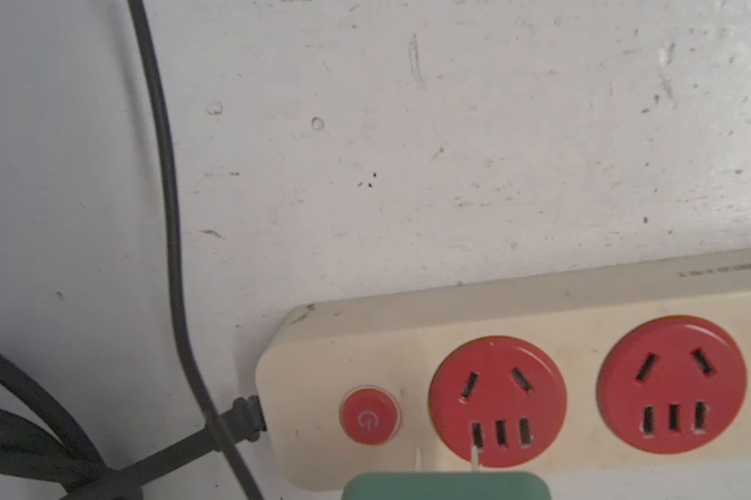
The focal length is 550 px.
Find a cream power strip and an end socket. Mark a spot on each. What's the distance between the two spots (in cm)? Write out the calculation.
Cream power strip: pixel (589, 303), depth ≈ 14.3 cm
End socket: pixel (497, 401), depth ≈ 14.6 cm
Gap across the image ≈ 3.4 cm
Depth gap = 14.6 - 14.3 = 0.3 cm
Total distance = √(gap across the image² + depth gap²) = √(3.4² + 0.3²) = 3.4 cm
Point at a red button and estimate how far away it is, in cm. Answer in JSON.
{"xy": [369, 418], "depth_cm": 15.2}
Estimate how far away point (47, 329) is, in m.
0.19
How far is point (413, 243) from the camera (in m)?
0.17
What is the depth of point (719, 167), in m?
0.15
